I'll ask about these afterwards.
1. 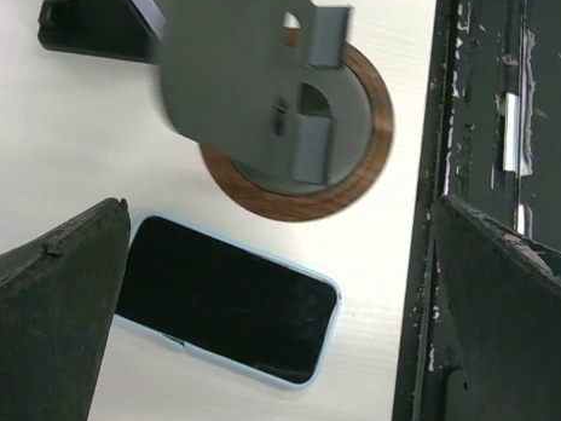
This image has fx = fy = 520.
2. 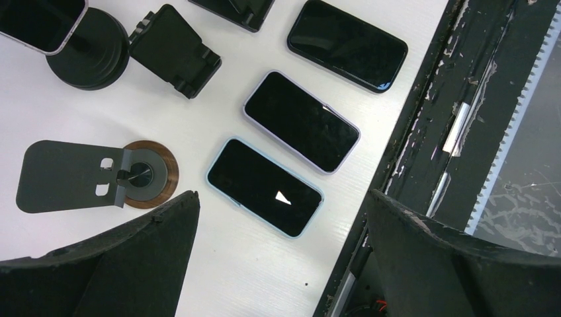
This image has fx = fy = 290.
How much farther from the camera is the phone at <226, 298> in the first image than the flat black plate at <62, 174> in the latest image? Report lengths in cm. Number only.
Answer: 7.9
